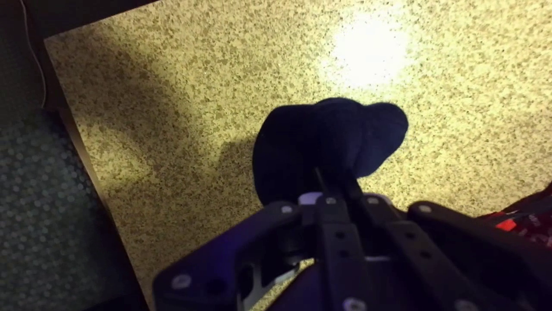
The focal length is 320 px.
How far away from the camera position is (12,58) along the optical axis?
128.0 centimetres

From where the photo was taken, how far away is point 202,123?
1.543 ft

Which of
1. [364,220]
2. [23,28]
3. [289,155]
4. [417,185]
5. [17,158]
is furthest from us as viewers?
[23,28]

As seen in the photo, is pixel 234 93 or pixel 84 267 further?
pixel 84 267

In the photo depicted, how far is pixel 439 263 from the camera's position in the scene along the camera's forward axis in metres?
0.085

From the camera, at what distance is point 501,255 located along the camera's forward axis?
0.322 ft

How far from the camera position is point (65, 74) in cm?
46.4

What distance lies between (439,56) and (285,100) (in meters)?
0.227

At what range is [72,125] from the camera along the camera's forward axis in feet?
2.356

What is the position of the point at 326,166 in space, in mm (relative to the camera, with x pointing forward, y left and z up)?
(161, -25, -5)

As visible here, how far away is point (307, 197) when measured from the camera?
0.468 feet

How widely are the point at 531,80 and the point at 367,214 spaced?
48.4 cm

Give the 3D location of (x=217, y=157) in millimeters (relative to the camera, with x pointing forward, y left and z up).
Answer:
(478, 92, -2)

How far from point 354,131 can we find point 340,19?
0.336 m

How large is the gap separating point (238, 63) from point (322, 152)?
33.1 centimetres

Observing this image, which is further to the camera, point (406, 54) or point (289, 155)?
point (406, 54)

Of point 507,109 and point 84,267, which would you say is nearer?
point 507,109

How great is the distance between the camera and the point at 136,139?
47.6 cm

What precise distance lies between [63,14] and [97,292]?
1.116 meters

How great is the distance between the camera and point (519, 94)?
45.7cm

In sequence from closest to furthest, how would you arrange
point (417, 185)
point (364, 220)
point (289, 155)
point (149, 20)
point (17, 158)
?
1. point (364, 220)
2. point (289, 155)
3. point (149, 20)
4. point (417, 185)
5. point (17, 158)

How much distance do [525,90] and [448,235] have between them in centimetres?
47.1

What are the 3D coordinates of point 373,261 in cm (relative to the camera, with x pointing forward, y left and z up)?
(9.6, -2.9, -3.2)
